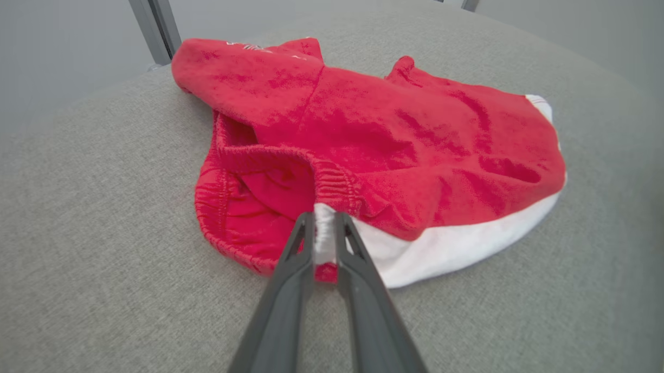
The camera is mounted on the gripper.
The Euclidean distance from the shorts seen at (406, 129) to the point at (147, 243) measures 15.4 cm.
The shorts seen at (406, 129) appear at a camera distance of 15.4 cm.
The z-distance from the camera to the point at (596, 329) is 14.4 cm.
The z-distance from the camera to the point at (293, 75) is 14.5 cm.
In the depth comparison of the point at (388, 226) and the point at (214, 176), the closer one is the point at (388, 226).
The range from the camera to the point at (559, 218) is 18.2 cm.
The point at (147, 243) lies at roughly 14.0 cm from the camera.
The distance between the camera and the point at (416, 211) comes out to 12.5 cm.
